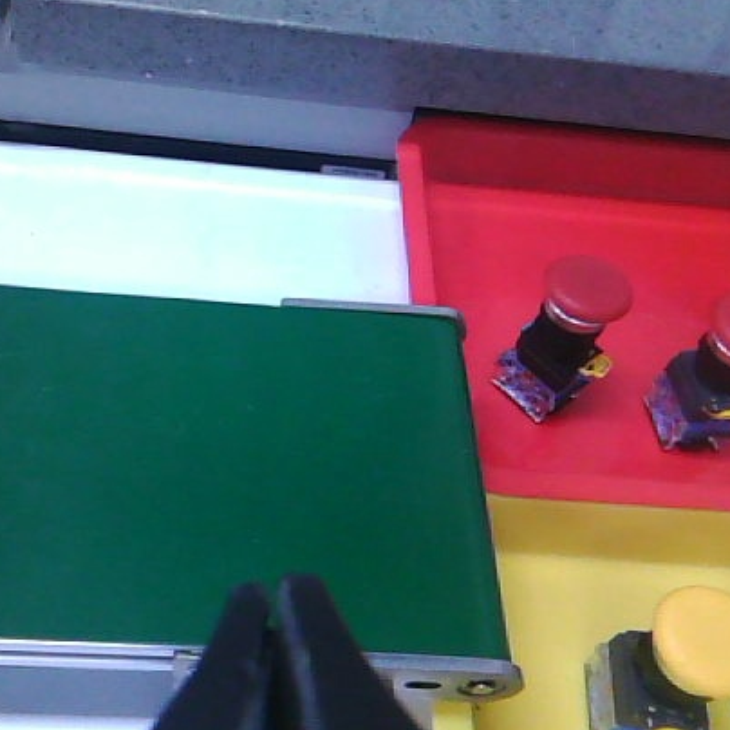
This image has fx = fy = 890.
What's nearer the fingertips, the yellow tray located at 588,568 or the yellow button located at 712,645?
The yellow button
Which way is the red button located at 588,288 from the gripper, left or right?
Right
